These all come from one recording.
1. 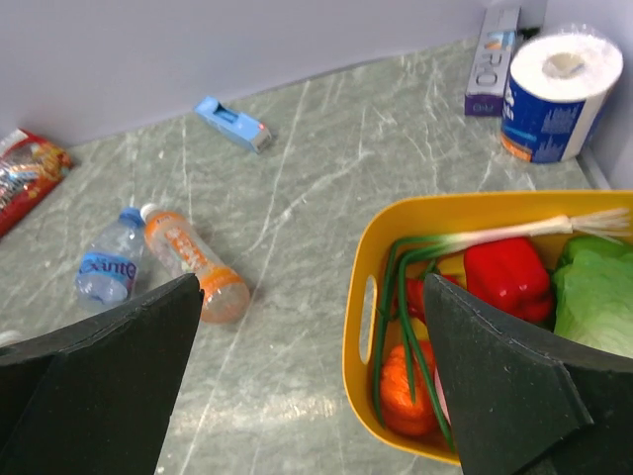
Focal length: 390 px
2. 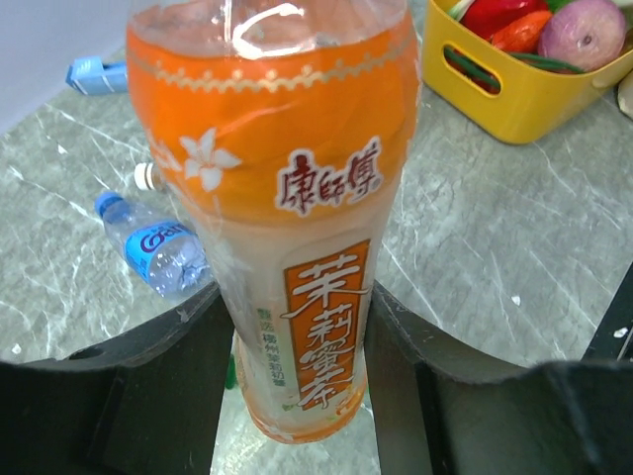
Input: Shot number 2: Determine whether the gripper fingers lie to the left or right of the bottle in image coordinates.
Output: Right
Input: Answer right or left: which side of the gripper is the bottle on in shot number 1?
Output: Left
